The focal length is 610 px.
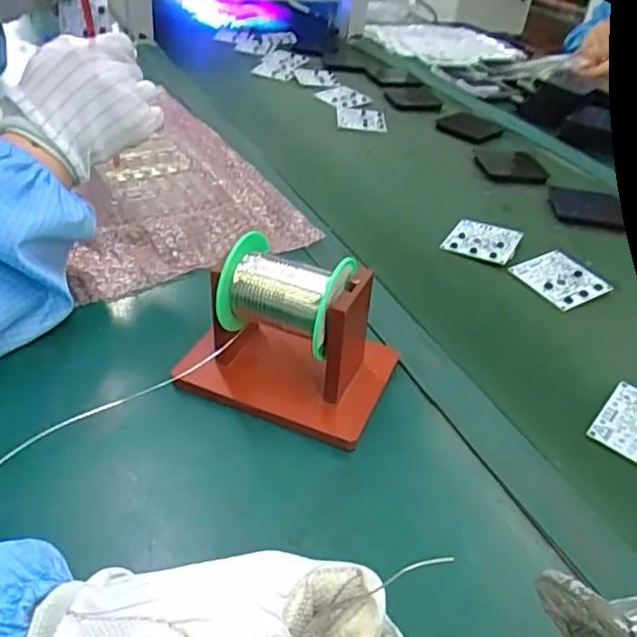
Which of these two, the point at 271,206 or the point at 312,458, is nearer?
the point at 312,458

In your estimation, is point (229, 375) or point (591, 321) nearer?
point (229, 375)

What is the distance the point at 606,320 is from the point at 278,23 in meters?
1.045

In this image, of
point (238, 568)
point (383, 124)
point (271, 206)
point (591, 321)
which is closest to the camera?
point (238, 568)

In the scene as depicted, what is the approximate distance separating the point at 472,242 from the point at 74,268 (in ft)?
1.262

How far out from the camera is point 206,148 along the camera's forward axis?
769mm

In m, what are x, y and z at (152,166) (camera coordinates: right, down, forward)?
(-0.186, -0.170, 0.686)

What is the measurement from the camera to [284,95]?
1.021 metres

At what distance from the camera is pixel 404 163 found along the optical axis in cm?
80.3

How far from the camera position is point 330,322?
0.374 metres

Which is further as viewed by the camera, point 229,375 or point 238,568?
point 229,375

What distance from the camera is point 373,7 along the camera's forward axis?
1485mm

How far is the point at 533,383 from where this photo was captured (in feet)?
1.537

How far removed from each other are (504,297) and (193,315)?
0.279 metres

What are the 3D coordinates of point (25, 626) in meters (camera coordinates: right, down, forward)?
(-0.112, 0.118, 0.235)

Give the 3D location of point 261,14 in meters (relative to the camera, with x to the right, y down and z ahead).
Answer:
(-0.128, -0.690, 1.390)

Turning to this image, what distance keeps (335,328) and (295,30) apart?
1108 millimetres

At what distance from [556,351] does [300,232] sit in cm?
25.9

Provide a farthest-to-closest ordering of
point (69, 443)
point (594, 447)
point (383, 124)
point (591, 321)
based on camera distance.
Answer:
point (383, 124) → point (591, 321) → point (594, 447) → point (69, 443)

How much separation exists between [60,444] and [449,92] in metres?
0.903

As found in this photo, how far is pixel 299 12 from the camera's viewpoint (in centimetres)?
136.1

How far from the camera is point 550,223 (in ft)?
2.273

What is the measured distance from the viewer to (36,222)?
1.377ft
